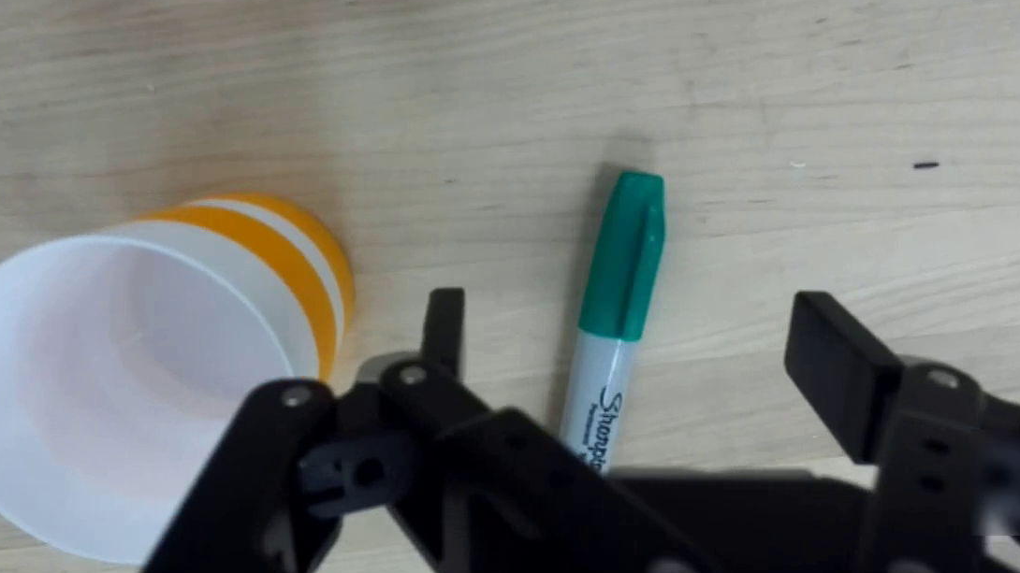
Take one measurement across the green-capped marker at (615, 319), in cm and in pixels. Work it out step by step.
Real size ≈ 2.0 cm
Edge pixels: (581, 312), (643, 326)
Size in the image = √((643 - 581)² + (326 - 312)²) = 64 px
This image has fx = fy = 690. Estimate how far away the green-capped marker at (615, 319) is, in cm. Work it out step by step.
Distance = focal length · real size / size in the image = 690 · 2.0 / 64 = 21.6 cm
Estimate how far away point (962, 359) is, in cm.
23.8
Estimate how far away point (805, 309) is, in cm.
15.4
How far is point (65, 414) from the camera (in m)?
0.155
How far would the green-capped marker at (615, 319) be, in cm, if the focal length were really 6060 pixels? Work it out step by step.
Distance = focal length · real size / size in the image = 6060 · 2.0 / 64 = 189.4 cm
